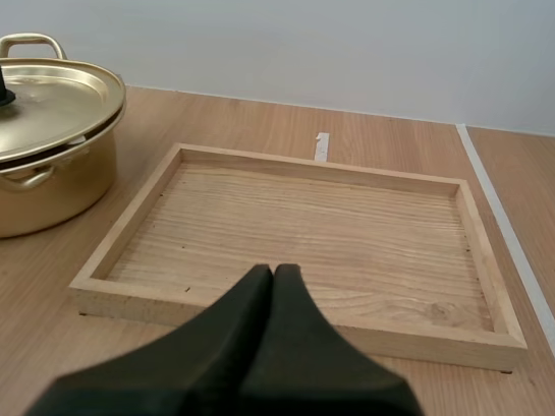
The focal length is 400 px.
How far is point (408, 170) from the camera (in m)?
0.392
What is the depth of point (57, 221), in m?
0.284
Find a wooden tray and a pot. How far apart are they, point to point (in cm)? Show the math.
Wooden tray: at (391, 247), depth ≈ 29.3 cm
Pot: at (58, 108), depth ≈ 28.4 cm
Difference in the image plane ≈ 26.3 cm
Depth difference = 29.3 - 28.4 = 0.9 cm
Straight-line distance = √(difference in the image plane² + depth difference²) = √(26.3² + 0.9²) = 26.3 cm
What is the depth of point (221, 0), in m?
0.418
